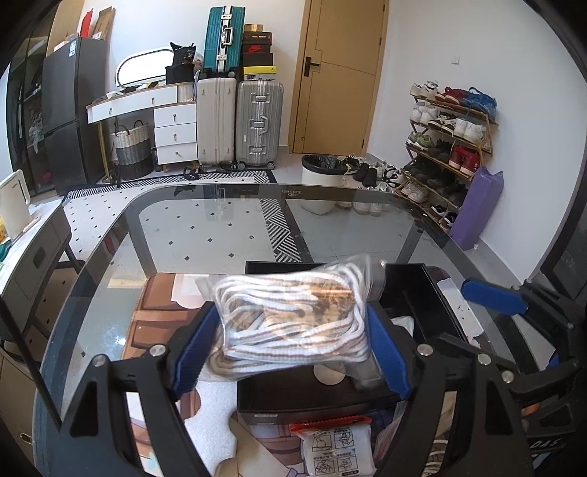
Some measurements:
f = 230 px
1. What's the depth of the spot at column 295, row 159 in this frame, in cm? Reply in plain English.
From the viewpoint of this photo, the spot at column 295, row 159 is 208.0 cm away.
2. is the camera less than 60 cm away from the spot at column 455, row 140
no
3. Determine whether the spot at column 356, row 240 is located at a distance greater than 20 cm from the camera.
yes
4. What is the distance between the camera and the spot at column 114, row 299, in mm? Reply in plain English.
Seen from the camera, the spot at column 114, row 299 lies at a depth of 205 mm.
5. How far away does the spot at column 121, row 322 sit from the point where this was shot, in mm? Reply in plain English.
The distance from the camera to the spot at column 121, row 322 is 183 mm.
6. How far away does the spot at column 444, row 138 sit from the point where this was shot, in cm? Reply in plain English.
Relative to the camera, the spot at column 444, row 138 sits at a depth of 122.4 cm.
